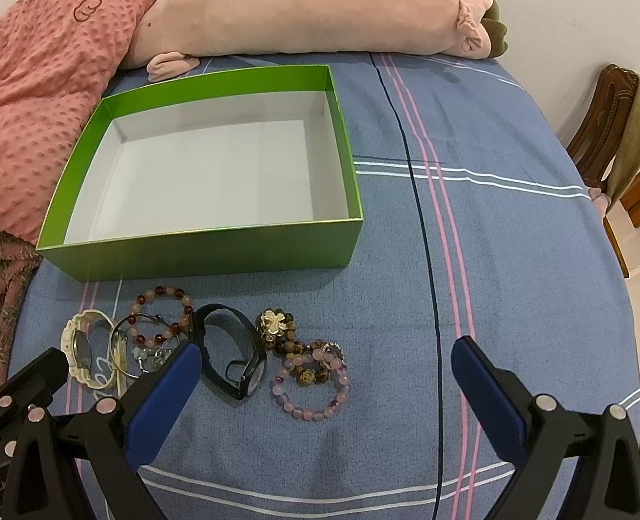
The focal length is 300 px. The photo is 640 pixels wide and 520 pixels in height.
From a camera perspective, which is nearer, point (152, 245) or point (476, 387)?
point (476, 387)

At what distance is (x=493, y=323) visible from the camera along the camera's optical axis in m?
0.24

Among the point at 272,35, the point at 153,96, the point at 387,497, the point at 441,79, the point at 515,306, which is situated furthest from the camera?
the point at 441,79

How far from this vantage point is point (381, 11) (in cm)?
32.6

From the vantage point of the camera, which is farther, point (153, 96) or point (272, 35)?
point (272, 35)

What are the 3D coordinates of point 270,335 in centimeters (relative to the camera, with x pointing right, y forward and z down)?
(-3.6, 21.3, 5.5)

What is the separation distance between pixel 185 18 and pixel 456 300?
21.27 inches

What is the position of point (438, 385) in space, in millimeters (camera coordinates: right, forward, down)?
(96, 216, 103)

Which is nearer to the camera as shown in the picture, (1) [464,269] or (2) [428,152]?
(1) [464,269]

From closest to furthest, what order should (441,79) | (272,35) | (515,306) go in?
(515,306) < (272,35) < (441,79)

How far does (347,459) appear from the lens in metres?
0.19

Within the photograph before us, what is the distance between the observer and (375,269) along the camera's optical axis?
10.18 inches

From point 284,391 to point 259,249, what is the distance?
0.11 m

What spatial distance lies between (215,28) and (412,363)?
0.51 meters

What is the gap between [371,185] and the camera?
29.8 cm

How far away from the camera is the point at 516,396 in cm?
6.7

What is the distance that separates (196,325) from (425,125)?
0.35 metres

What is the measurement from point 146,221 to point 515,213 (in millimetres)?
405

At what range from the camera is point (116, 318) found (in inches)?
8.84

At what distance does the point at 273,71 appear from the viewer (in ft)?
0.90

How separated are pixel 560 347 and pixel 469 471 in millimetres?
159

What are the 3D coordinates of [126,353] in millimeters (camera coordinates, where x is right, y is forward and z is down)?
(-168, 212, 81)

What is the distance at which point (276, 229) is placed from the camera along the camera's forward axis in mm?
190
